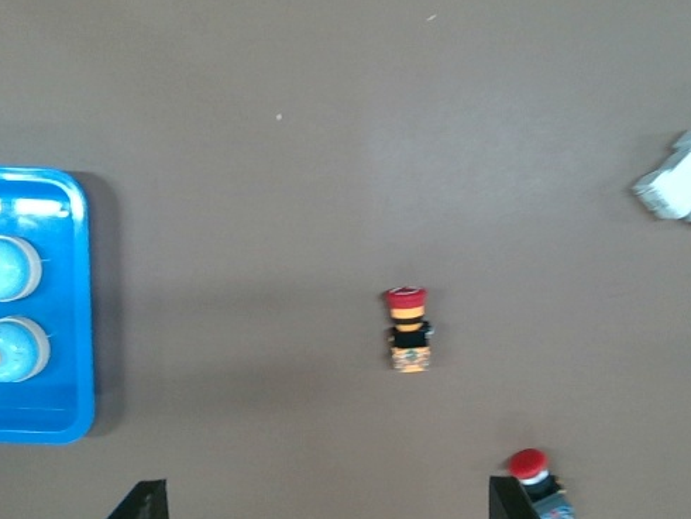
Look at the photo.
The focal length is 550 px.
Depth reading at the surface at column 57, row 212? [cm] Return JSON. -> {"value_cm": 53.8}
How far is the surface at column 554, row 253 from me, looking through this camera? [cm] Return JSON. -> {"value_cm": 51.7}
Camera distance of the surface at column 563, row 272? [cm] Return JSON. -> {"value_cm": 51.8}
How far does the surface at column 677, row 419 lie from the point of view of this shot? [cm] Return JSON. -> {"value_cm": 52.2}
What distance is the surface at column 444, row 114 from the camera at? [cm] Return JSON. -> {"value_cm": 51.4}
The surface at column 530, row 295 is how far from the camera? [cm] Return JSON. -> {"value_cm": 52.1}
